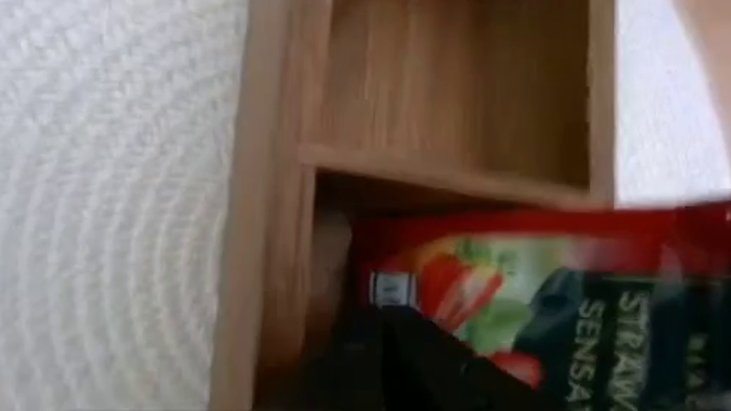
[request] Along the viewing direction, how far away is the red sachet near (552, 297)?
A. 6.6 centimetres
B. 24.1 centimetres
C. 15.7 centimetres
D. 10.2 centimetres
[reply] D.
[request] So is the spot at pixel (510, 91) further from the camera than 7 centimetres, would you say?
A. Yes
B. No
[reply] A.
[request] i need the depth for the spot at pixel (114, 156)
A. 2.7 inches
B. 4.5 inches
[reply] B.
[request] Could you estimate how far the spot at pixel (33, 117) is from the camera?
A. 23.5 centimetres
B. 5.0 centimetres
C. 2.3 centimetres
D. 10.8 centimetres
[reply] D.
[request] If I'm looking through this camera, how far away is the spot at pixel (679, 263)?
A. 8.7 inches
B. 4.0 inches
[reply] B.
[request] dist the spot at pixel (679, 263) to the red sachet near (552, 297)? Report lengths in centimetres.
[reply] 2.7 centimetres
